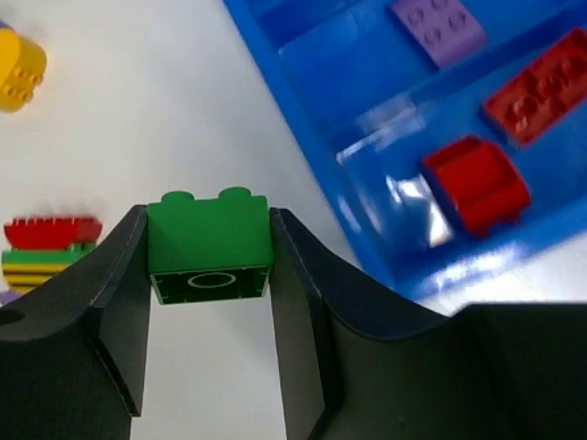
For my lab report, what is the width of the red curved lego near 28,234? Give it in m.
It measures about 0.022 metres.
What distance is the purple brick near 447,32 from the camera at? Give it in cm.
Roughly 29.7 centimetres from the viewpoint.
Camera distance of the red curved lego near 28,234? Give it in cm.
I'd say 36.2 centimetres.
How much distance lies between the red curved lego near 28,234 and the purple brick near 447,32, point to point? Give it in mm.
Roughly 301 millimetres in a straight line.
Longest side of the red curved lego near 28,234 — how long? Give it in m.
About 0.066 metres, I think.
